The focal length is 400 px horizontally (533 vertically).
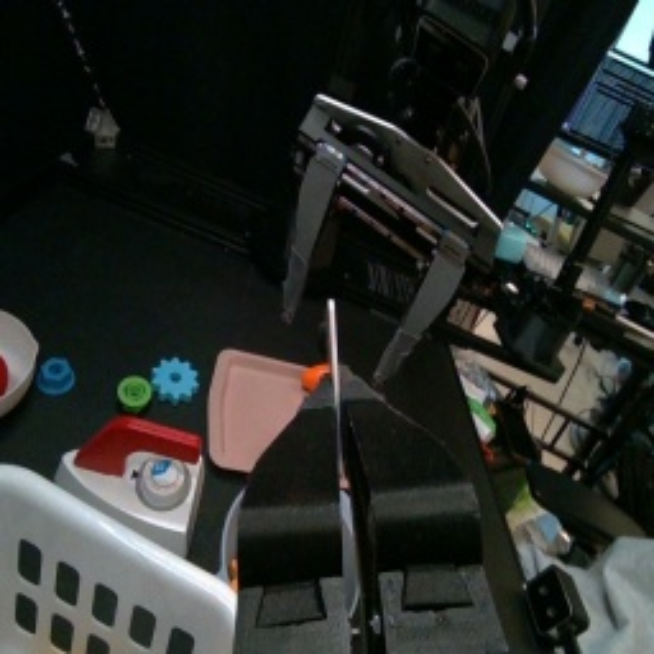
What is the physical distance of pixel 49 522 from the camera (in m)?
0.238

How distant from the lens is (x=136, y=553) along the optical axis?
0.232m

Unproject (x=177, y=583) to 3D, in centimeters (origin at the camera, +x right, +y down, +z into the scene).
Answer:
(-8.7, 11.0, 22.9)

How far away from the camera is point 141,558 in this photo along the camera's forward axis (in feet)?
0.759

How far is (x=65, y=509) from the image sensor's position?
236mm

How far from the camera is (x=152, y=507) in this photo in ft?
1.154

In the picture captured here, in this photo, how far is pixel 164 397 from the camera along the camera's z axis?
466 millimetres

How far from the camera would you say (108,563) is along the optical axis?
0.237 meters

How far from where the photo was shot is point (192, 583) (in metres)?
0.228

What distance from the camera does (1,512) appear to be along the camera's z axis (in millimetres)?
241
